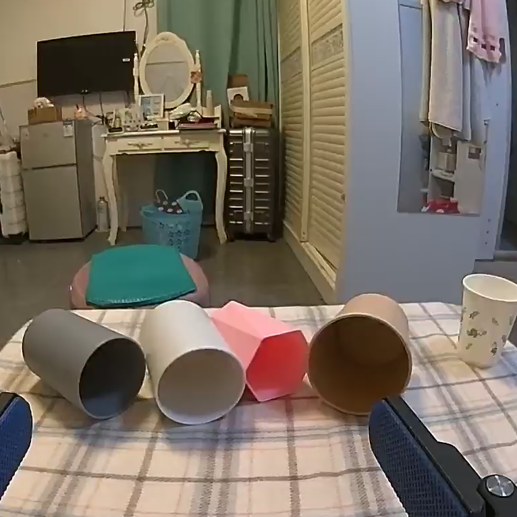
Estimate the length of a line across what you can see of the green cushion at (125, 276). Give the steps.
Real size ≈ 18.4 cm
Edge pixels: (89, 279), (188, 271)
Size in the image = √((188 − 89)² + (279 − 271)²) = 99 px
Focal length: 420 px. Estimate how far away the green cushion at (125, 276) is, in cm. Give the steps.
Distance from the camera = focal length × real size ÷ size in the image = 420 × 18.4 ÷ 99 = 78.1 cm
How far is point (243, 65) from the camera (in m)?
2.57
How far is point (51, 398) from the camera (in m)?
0.35
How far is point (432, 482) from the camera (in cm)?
7.1
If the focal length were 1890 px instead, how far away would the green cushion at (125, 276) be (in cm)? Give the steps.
Distance from the camera = focal length × real size ÷ size in the image = 1890 × 18.4 ÷ 99 = 351.3 cm
